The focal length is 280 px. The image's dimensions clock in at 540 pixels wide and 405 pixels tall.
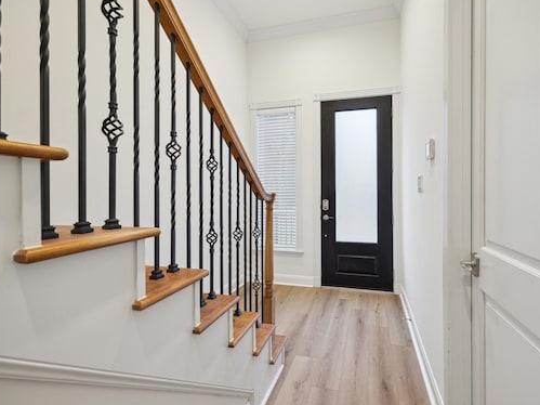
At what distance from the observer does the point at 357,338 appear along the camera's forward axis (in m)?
2.25

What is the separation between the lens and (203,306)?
1264 mm

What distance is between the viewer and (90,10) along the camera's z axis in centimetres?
178

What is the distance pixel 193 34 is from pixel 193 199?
1592mm

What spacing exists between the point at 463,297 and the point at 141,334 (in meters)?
1.25

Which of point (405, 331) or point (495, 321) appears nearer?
point (495, 321)

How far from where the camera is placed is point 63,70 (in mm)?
1596

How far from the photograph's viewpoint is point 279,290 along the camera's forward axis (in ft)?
11.4

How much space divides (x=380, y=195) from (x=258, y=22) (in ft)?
8.76

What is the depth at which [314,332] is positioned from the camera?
2397mm

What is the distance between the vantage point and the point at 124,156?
2011 millimetres

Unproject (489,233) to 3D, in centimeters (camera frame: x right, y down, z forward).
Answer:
(84, 12, 97)

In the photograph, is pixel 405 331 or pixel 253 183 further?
pixel 405 331

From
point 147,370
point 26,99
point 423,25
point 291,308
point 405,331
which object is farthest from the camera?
point 291,308

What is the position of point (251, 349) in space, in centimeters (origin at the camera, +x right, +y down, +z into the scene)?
(-9, 80, 152)

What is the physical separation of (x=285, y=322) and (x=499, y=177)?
2.23m

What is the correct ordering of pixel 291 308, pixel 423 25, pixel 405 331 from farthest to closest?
pixel 291 308
pixel 405 331
pixel 423 25

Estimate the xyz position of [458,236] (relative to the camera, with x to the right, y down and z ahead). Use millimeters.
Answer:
(826, 149, 1125)

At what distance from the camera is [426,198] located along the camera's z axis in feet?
5.60

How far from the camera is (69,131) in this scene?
164 cm

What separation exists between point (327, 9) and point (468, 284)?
3360mm

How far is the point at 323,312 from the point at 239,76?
3.04 meters

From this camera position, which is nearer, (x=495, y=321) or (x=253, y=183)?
(x=495, y=321)
